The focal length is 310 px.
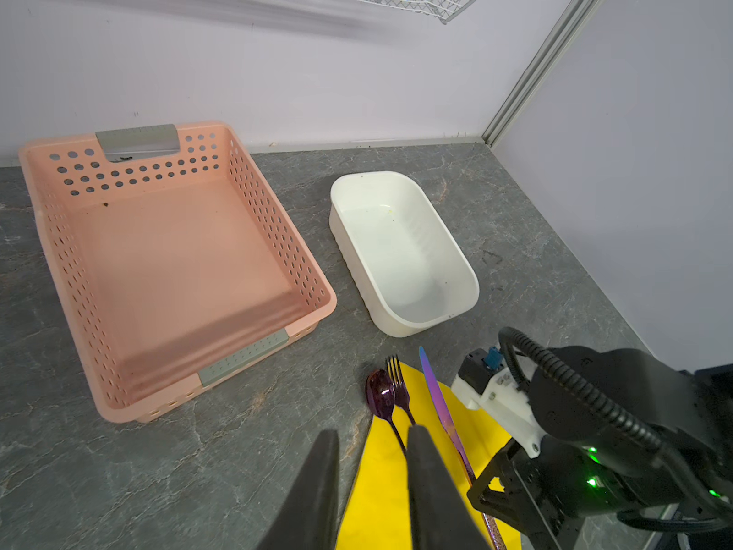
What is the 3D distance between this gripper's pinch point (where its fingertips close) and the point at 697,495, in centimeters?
20.0

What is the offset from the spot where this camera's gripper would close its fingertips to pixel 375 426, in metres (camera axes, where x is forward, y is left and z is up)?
(0.267, -0.011, -0.115)

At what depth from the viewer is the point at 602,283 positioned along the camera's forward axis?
695 mm

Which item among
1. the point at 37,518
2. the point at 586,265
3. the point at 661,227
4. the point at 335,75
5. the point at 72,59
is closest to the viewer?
the point at 37,518

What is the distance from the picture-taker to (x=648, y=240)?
0.61 m

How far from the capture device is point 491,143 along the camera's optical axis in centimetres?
84.8

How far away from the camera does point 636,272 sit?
0.64 metres

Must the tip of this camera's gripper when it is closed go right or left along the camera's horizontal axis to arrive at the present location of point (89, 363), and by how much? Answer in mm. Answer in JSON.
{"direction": "left", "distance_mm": 213}

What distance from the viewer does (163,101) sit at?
43.1cm

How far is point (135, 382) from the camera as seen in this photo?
12.24 inches

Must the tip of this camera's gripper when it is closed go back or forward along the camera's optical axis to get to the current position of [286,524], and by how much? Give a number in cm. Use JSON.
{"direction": "back", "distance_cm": 3.4}

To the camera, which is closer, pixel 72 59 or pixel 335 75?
pixel 72 59

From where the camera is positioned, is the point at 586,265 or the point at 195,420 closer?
the point at 195,420

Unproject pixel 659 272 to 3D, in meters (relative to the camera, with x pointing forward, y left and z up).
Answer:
(0.610, -0.583, 0.006)

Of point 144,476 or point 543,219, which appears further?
point 543,219

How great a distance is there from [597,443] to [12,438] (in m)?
0.44

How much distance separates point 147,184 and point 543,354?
1.571 feet

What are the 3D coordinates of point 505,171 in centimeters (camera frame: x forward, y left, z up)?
(76.0, -34.4, 23.9)

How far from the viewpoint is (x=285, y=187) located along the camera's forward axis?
1.645 feet

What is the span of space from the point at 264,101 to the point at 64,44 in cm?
23.2

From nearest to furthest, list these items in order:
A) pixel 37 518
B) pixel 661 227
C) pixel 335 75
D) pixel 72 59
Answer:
pixel 37 518 < pixel 72 59 < pixel 335 75 < pixel 661 227

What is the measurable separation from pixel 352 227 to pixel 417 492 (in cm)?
44.7

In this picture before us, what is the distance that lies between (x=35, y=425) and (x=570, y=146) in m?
0.95

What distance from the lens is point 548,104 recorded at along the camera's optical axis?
2.360ft

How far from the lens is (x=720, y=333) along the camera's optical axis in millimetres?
561

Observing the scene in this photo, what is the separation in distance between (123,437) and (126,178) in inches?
11.14

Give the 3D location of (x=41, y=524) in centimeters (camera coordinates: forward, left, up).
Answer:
(24.9, 25.8, -18.5)
